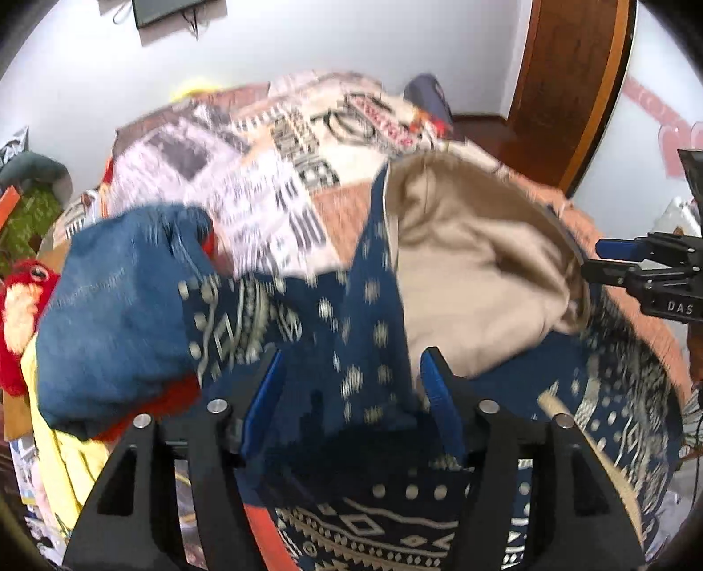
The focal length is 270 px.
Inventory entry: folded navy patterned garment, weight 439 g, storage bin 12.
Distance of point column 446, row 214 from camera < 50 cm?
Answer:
Yes.
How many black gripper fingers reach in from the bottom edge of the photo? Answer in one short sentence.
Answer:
There are two gripper fingers.
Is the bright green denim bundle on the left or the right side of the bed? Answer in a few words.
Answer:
On the left, but it's blue.
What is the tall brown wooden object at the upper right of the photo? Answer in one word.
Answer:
Door
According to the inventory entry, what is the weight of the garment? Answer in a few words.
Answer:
439 g
